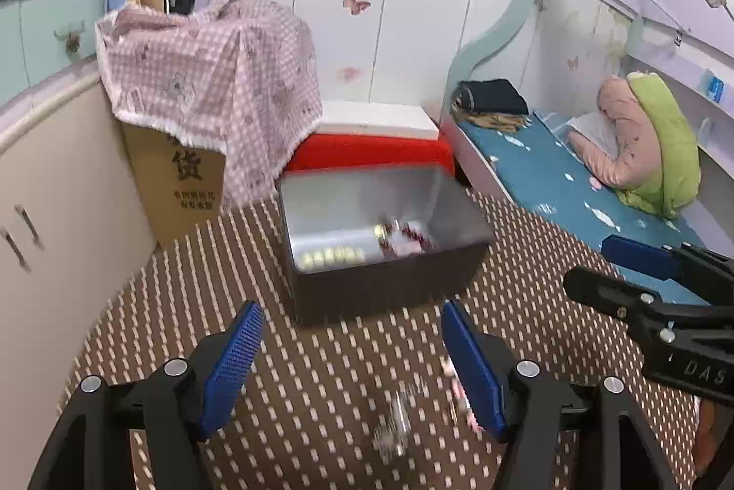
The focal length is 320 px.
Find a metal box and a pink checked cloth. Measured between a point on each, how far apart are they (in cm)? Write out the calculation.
Metal box: pixel (331, 211), depth ≈ 27.1 cm
Pink checked cloth: pixel (225, 78), depth ≈ 66.4 cm
Difference across the image ≈ 44.2 cm
Depth difference = 66.4 − 27.1 = 39.3 cm
Total distance = √(difference across the image² + depth difference²) = √(44.2² + 39.3²) = 59.1 cm
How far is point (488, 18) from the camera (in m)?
1.206
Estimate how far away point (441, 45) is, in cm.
131.8
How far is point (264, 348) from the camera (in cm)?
20.2
